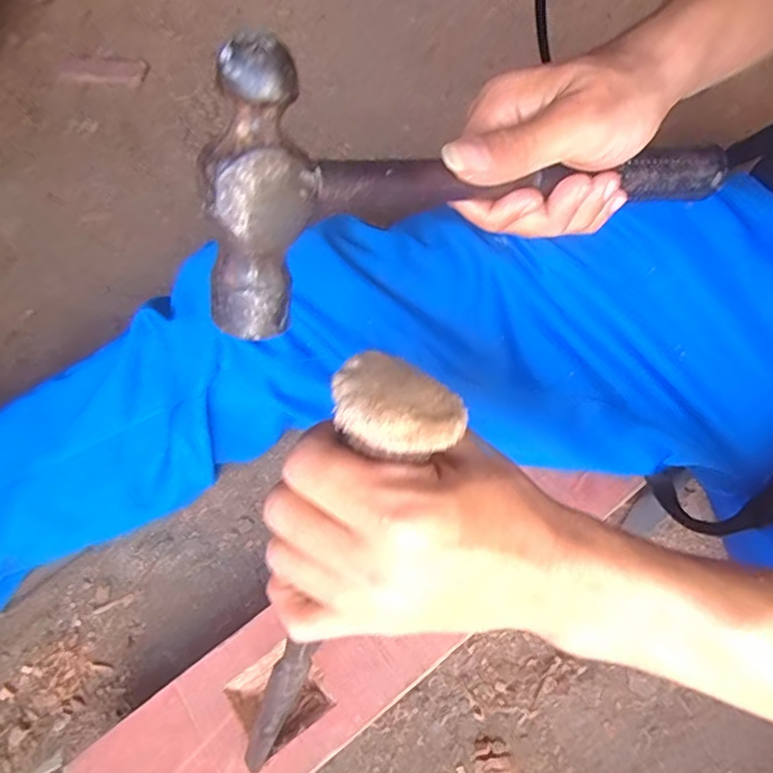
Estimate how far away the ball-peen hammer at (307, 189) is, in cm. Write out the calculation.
Opposite edges: (216, 54), (724, 180)
Real span across the view ≈ 23.7 cm
Span in pixels = √((724 - 216)² + (180 - 54)²) = 523 px
Focal length ≈ 580 px
Distance = focal length · real span / span in pixels = 580 · 23.7 / 523 = 26.3 cm
